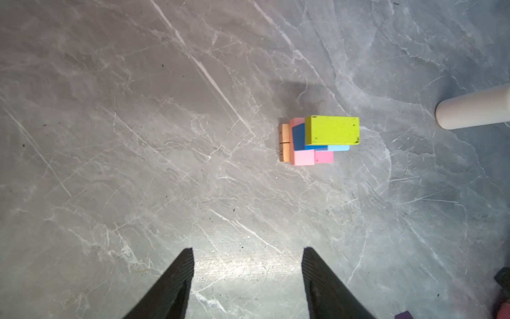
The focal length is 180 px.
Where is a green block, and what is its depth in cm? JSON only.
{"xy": [326, 130], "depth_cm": 19.7}
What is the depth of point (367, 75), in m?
0.296
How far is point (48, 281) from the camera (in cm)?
21.1
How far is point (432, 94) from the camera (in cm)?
32.1
